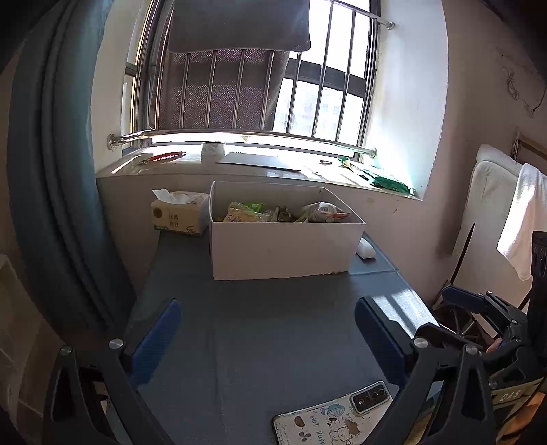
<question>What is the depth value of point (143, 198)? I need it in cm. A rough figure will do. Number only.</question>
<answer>53</answer>
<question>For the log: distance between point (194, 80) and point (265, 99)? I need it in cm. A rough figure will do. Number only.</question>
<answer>35</answer>
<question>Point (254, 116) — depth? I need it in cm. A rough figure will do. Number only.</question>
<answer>85</answer>
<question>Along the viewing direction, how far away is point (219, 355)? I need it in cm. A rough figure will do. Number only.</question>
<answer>25</answer>
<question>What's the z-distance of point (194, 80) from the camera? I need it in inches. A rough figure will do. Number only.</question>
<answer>28</answer>
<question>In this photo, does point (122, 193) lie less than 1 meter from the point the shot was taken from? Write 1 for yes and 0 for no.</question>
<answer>1</answer>
